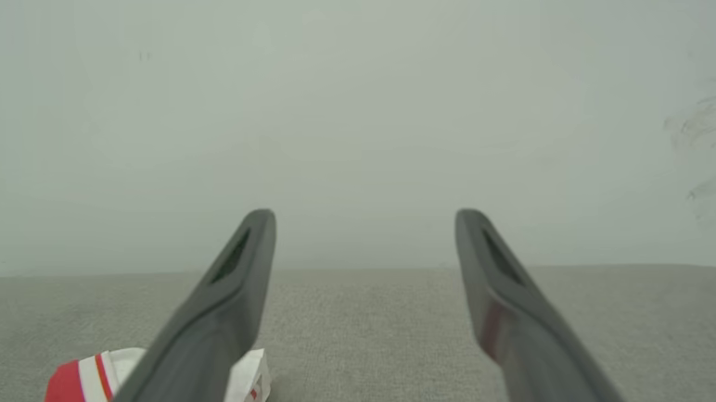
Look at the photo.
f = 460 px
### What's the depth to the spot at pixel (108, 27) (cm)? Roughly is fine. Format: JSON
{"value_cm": 63}

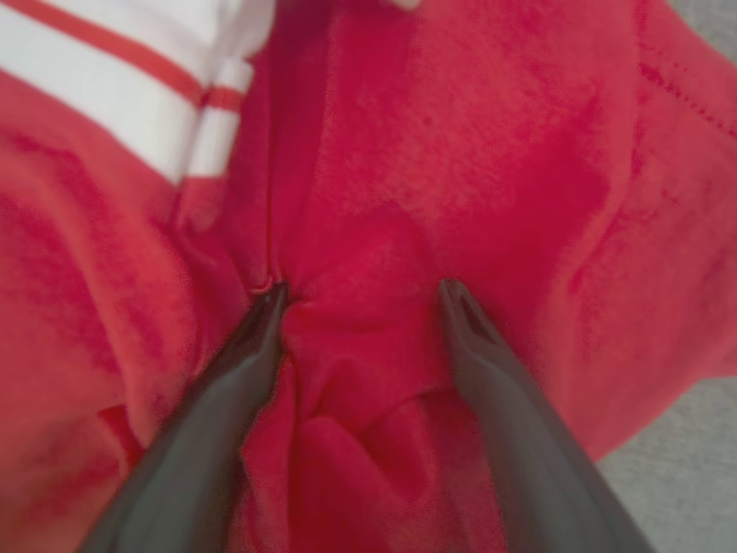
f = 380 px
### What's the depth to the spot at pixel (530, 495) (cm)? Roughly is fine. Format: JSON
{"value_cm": 6}

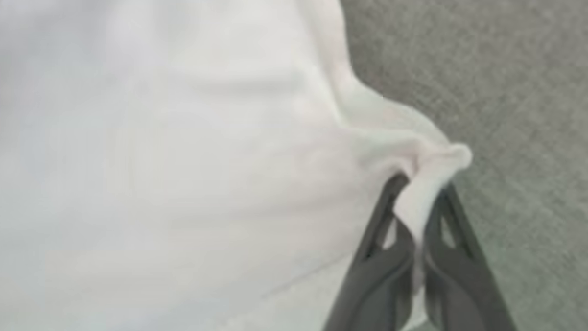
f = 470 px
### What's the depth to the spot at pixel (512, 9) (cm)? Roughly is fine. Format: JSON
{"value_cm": 10}

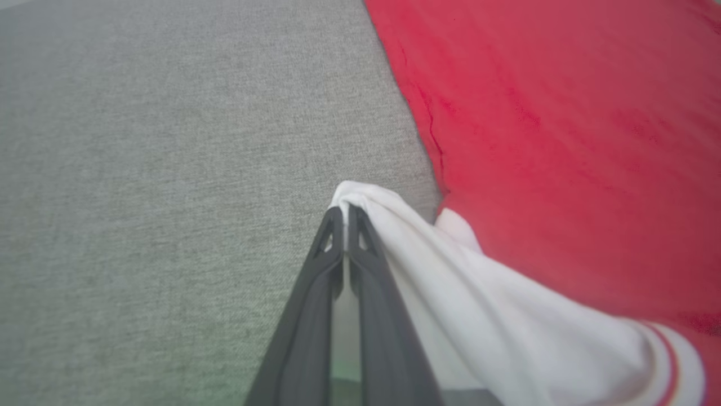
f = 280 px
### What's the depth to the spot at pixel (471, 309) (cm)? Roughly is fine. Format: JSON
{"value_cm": 9}

